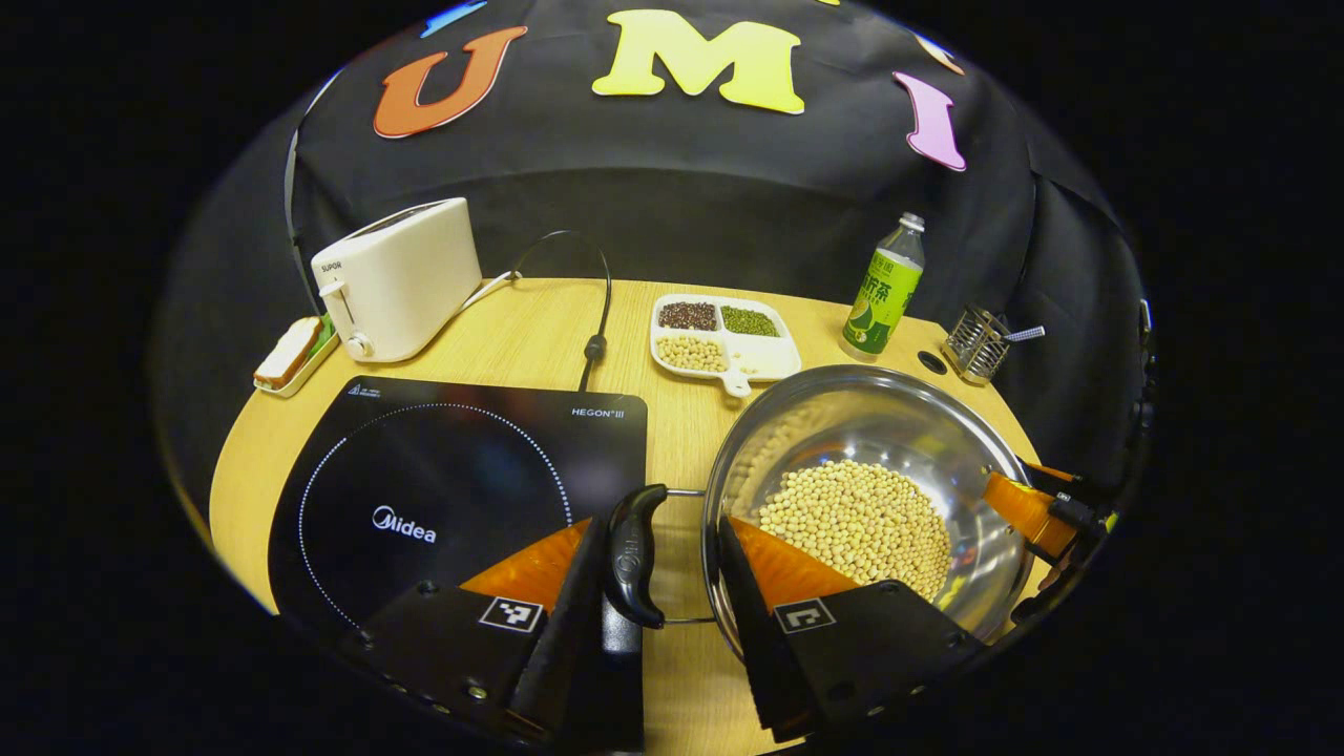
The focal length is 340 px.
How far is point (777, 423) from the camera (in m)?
0.20
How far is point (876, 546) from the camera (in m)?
0.16
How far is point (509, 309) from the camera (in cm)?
37.6
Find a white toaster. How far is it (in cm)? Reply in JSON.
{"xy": [399, 271], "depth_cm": 22.9}
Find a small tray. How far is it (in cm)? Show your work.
Position in the image: (758, 353)
Opposite edges: (650, 336), (799, 355)
Size in pixels = sqrt((799 - 650)**2 + (355 - 336)**2) = 150 px
Real size ~ 14.8 cm
Distance from the camera = focal length * real size / size in pixels = 340 * 14.8 / 150 = 33.5 cm
